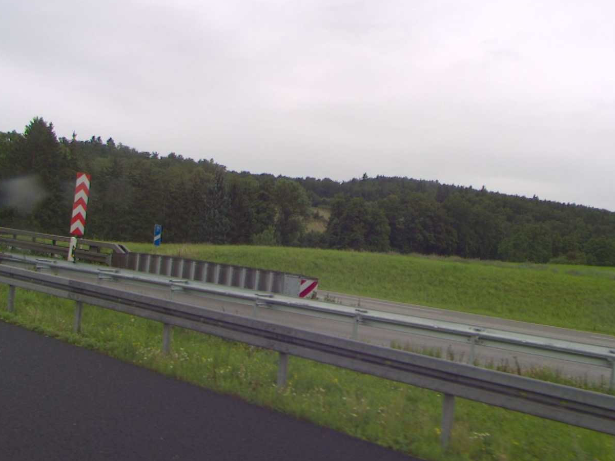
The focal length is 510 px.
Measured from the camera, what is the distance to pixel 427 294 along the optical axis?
2989cm

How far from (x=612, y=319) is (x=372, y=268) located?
14.5 meters

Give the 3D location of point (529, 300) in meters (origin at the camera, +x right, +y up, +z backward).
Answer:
(12.65, -3.81, -28.21)

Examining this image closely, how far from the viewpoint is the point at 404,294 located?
30.0 m

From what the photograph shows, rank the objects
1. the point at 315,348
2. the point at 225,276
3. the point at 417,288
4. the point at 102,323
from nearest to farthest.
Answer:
the point at 315,348 < the point at 102,323 < the point at 225,276 < the point at 417,288

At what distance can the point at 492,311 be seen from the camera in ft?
88.4

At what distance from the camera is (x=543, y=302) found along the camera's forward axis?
27.8 meters

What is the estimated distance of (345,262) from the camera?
35680 mm

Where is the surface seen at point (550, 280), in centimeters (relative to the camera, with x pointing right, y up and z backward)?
(1497, -294, -3056)

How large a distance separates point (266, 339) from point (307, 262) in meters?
30.4

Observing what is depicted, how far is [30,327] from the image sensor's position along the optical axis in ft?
26.1

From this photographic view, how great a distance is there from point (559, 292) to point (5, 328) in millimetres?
28782

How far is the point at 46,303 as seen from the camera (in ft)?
33.1

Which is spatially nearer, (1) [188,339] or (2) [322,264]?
(1) [188,339]

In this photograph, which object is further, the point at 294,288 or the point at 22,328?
the point at 294,288

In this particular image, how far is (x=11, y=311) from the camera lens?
9.01 metres

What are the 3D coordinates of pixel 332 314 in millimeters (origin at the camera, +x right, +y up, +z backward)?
(467, -1492, -9296)

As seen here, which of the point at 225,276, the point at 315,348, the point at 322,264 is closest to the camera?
the point at 315,348

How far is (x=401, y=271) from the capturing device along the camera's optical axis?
33.4 metres

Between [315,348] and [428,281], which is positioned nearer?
[315,348]

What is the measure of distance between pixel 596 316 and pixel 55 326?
26.0m

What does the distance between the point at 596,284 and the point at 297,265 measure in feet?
62.8

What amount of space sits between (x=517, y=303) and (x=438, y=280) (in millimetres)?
5192
